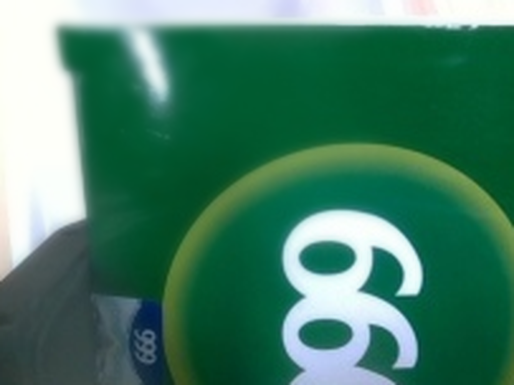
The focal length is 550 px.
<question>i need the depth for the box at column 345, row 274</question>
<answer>approximately 7.7 centimeters</answer>
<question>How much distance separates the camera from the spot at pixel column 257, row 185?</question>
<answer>approximately 7.5 centimeters</answer>
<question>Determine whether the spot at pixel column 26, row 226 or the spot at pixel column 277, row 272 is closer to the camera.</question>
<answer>the spot at pixel column 277, row 272</answer>
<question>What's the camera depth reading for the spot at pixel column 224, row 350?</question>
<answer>approximately 8.0 centimeters</answer>
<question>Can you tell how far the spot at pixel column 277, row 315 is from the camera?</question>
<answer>approximately 7.9 centimeters</answer>
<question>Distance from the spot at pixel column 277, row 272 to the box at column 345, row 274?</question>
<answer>approximately 1.0 centimeters</answer>
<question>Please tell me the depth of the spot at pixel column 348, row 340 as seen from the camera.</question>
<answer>approximately 7.8 centimeters</answer>
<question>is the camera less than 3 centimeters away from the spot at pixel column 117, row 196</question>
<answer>no</answer>
